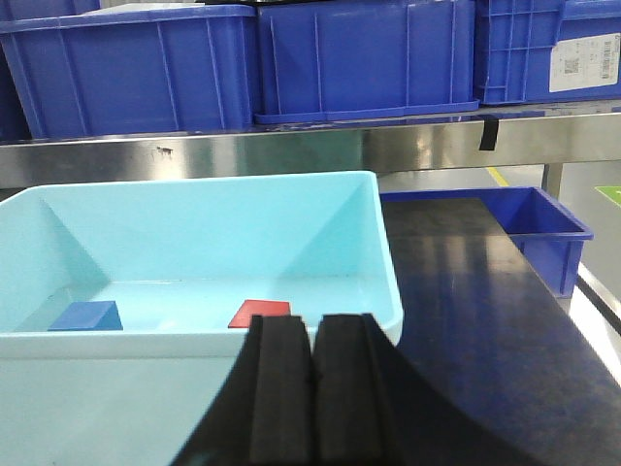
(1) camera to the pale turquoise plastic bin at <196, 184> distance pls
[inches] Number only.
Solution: 16.8
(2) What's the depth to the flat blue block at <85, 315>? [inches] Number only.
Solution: 13.7
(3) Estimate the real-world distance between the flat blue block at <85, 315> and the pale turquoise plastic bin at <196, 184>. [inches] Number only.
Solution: 5.5
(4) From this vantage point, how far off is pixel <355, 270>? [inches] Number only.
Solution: 17.7
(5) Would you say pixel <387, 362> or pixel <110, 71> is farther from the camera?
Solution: pixel <110, 71>
